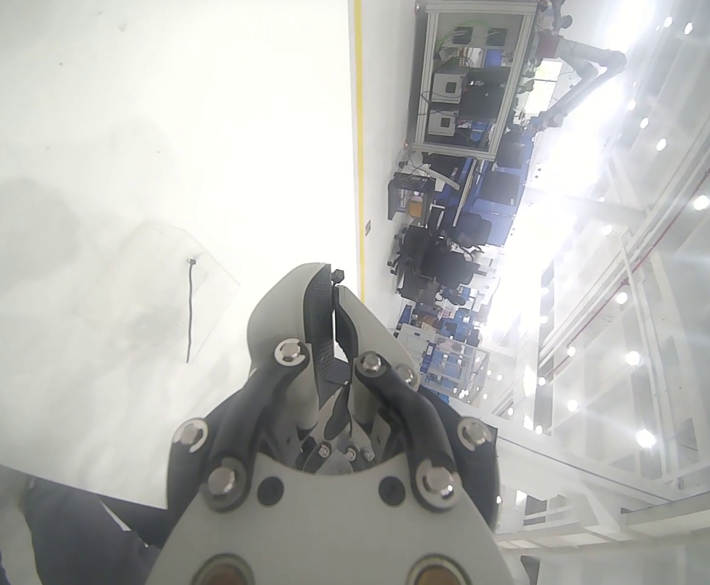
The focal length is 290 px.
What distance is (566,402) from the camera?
6.755 metres

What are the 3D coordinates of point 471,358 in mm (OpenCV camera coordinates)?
(2740, 1561, 6882)

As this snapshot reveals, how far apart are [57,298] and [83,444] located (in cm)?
13.6

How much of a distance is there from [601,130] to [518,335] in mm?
4889

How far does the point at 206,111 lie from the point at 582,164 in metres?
8.527

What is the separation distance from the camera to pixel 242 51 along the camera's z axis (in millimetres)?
261

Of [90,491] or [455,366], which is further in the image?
[455,366]

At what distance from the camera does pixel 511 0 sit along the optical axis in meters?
2.076

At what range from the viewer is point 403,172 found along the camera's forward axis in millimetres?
3178

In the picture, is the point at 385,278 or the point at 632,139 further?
the point at 632,139

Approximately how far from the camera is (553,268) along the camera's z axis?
7346 millimetres

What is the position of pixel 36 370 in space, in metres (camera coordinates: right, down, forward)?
(-0.226, 0.055, 0.176)

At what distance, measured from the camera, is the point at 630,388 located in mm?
5506

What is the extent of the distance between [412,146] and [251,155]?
327.2 centimetres

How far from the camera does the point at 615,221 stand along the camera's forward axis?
246.97 inches

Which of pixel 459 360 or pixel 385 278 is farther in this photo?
pixel 459 360

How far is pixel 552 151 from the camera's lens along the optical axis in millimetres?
6395

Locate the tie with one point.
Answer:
(340, 274)
